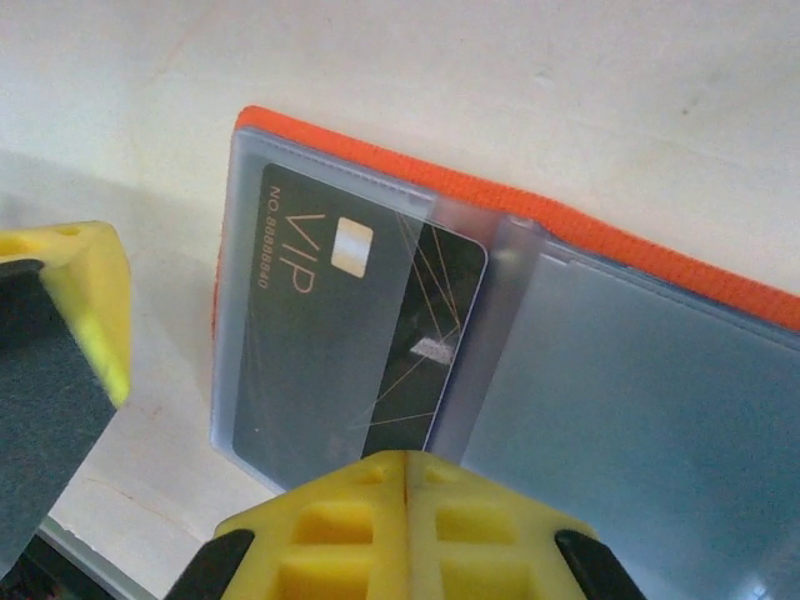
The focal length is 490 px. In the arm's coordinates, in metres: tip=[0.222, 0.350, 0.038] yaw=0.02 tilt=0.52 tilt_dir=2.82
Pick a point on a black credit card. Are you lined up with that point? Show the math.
Black credit card: at (363, 338)
Where the gripper would land: (444, 428)
Offset right in the image ≈ -0.022 m
Offset up in the image ≈ 0.017 m
Image right, in the arm's axes = (cos(yaw), sin(yaw)) = (cos(0.02), sin(0.02)) = (1.000, 0.020)
Image up, in the arm's axes = (-sin(yaw), cos(yaw)) = (-0.020, 1.000)
Move = offset right × image right + offset up × image up = -0.022 × (1.000, 0.020) + 0.017 × (-0.020, 1.000) = (-0.022, 0.017) m
Target = tip + move = (0.222, 0.350) + (-0.022, 0.017) = (0.200, 0.367) m
Distance to move = √((-0.022)² + 0.017²) = 0.028 m
Lined up (within 0.02 m)? 0.028 ≥ 0.02, so no
